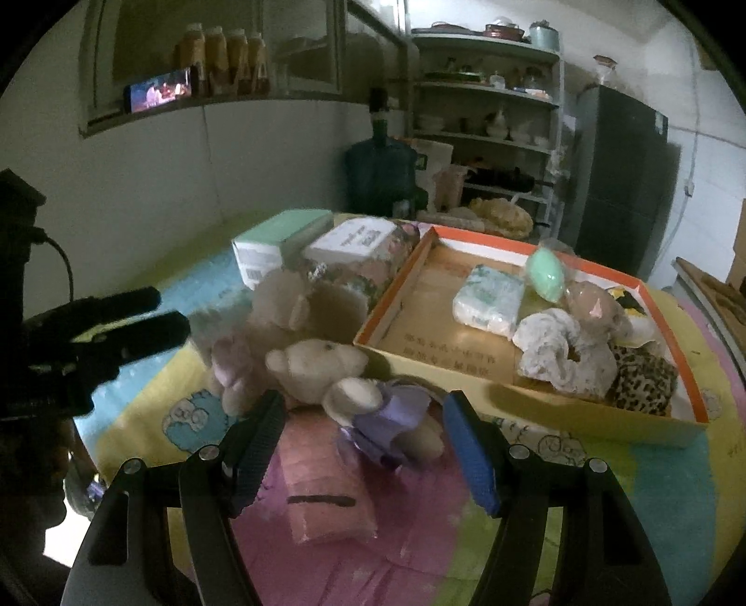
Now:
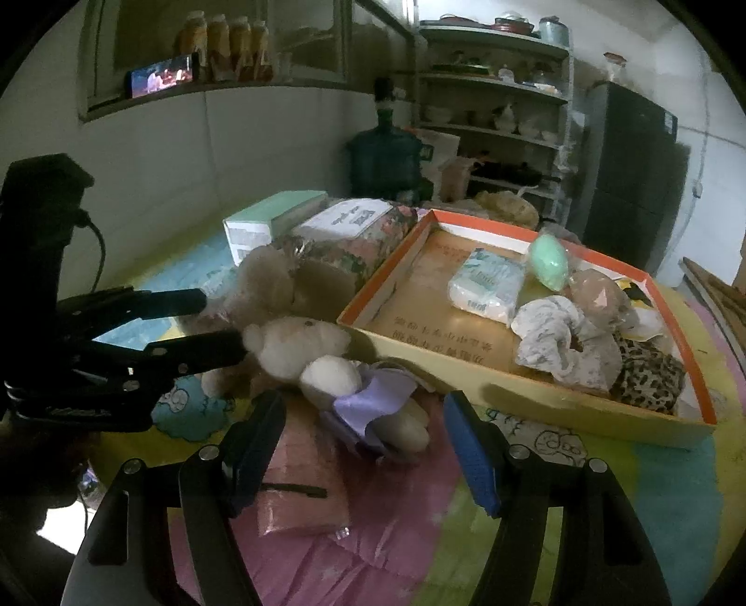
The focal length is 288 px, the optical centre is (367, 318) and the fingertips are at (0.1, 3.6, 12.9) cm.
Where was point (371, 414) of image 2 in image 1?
[392, 429]
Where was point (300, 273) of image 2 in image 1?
[316, 297]
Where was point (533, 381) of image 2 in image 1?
[534, 391]
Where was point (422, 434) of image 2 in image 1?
[436, 443]
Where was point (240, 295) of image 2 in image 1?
[259, 319]
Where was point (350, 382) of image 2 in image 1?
[373, 401]
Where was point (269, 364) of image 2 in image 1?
[293, 386]
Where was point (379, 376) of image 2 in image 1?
[397, 394]
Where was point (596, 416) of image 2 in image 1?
[594, 419]
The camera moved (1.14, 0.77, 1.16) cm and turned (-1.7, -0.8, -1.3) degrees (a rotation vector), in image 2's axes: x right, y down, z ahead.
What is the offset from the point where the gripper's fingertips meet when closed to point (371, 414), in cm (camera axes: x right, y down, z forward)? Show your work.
Match in image 1: (392, 429)
Lens distortion: too large to triangulate
Depth ~ 11.2 cm
Right of the camera ~ 0.1 cm
Down from the camera ~ 3.9 cm
From the fingertips = (right, down, depth) - fingertips = (0.1, 3.9, 11.2) - (0.1, 3.6, 12.9) = (0.0, 0.3, -1.7) cm
Between the fingers? yes
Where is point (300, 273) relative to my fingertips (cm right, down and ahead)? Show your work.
Match in image 1: (316, 297)
Lens distortion: small
Corrected for the turn = (316, 297) rotated by (1.7, 0.8, 1.3) degrees = (321, 287)
Shift in x = 321 - 300 = 21 px
Pixels from centre = 321 - 367 = -46 px
Depth = (focal length * move right - pixels from centre * move ahead) / shift = (288 * 1.14 - (-46) * 1.16) / 21 = (328.32 - (-53.36)) / 21 = 381.68 / 21 = 18.2 cm
Right of the camera = (x - centre x) * depth / focal length = (300 - 367) * 18.2 / 288 = -4.2 cm
Down from the camera = (y - centre y) * depth / focal length = (273 - 318) * 18.2 / 288 = -2.8 cm
From the fingertips = (right, down, depth) - fingertips = (-4.2, -2.8, 18.2) - (0.1, 3.6, 12.9) = (-4.3, -6.4, 5.3) cm
Between the fingers? no
